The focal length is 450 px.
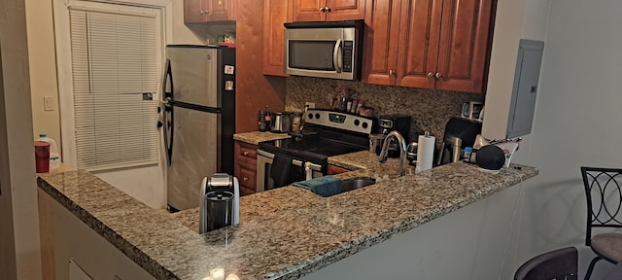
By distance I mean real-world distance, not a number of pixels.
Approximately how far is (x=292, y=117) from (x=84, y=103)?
70.5 inches

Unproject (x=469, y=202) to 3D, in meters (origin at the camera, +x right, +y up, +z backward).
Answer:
(0.58, -0.23, -1.65)

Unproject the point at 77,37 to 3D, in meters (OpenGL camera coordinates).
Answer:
(-1.94, 0.85, -3.75)

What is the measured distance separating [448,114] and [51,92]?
3.13 meters

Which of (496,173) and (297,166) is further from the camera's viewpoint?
(297,166)

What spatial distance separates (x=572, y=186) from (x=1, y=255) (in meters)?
3.23

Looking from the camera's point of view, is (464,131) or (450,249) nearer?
(450,249)

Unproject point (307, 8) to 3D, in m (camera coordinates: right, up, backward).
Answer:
(-0.03, 1.01, -3.47)

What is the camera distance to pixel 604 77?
252 cm

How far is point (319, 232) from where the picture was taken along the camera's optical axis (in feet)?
4.08

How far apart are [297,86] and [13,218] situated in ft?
8.31

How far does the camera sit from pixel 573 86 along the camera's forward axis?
2615 millimetres

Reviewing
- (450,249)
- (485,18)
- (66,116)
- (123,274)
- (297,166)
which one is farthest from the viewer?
(66,116)

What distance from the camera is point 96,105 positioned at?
13.0ft

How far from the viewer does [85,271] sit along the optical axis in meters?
1.52

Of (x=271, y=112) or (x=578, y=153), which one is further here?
(x=271, y=112)

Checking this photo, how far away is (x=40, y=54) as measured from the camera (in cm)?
358

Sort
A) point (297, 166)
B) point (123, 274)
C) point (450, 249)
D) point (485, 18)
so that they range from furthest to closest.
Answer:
point (297, 166) → point (485, 18) → point (450, 249) → point (123, 274)

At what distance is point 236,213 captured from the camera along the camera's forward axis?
1317mm

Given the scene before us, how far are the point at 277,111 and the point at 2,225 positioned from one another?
7.75 feet

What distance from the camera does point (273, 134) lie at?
3863 millimetres

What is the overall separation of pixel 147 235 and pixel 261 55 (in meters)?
2.85

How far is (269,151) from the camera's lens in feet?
11.3
